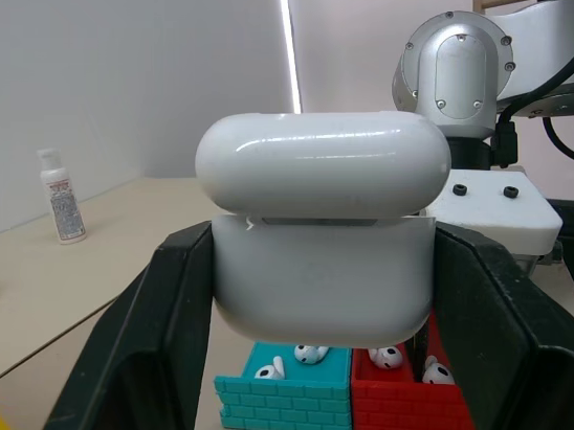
depth at the surface at (274,292) (centimetres) = 9.1
spatial distance the surface at (508,135) to the surface at (470,25) (centimetres) = 6.5
camera-to-surface at (508,135) distance (centimetres) = 23.4
the surface at (524,288) camera range (centimetres) = 6.6
the surface at (198,375) camera distance (centimetres) = 7.8
